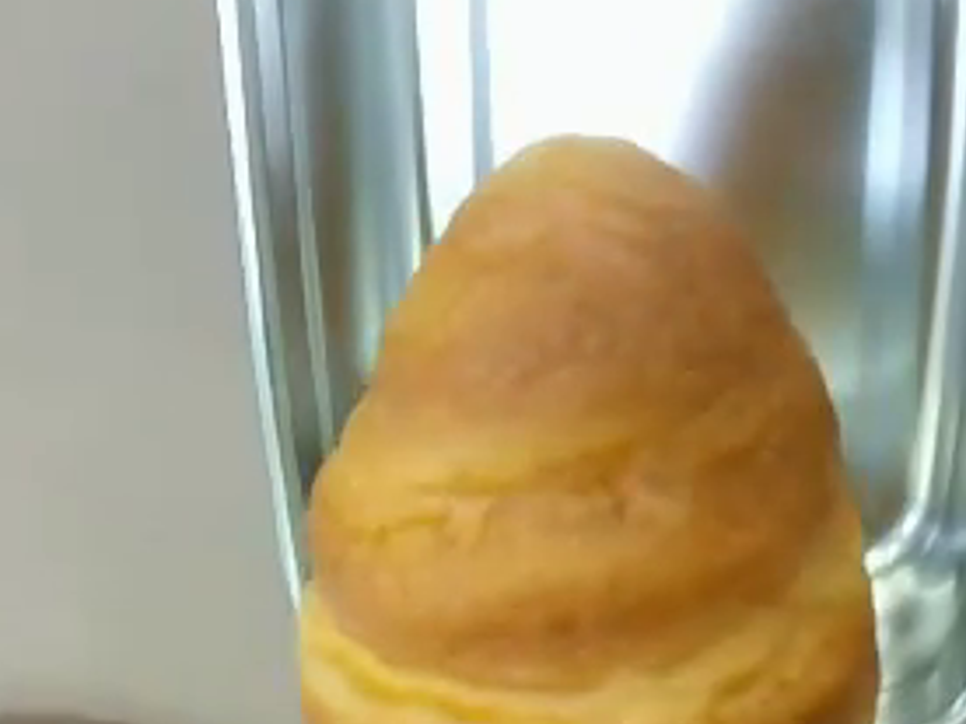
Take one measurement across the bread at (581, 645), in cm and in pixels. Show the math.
Real size ≈ 4.9 cm
Edges: (302, 645), (873, 645)
Size in the image = 873 - 302 = 571 px
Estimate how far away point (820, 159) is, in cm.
22.5
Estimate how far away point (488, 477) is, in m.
0.093
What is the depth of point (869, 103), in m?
0.219
